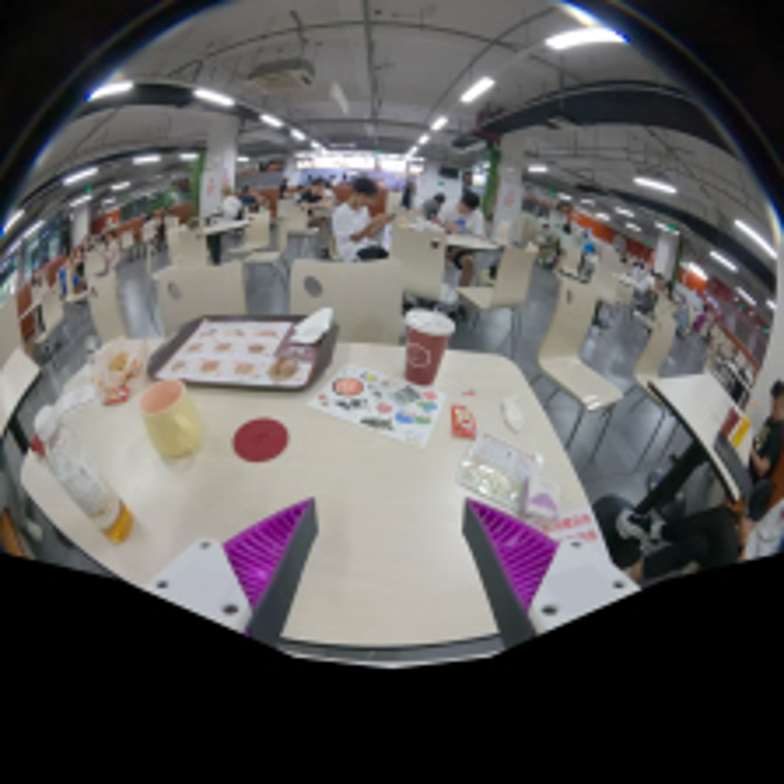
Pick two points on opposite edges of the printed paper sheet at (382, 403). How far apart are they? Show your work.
True span: about 21.2 cm
Edge pixels: (325, 385), (435, 421)
Span in the image = sqrt((435 - 325)^2 + (421 - 385)^2) = 116 px
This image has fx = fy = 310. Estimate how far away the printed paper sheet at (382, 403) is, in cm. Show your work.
Distance from the camera = focal length * true span / span in the image = 310 * 21.2 / 116 = 56.7 cm
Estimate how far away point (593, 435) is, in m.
1.733
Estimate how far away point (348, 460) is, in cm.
43.3
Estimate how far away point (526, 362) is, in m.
2.393
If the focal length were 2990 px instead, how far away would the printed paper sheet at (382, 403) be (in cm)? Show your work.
Distance from the camera = focal length * true span / span in the image = 2990 * 21.2 / 116 = 546.4 cm
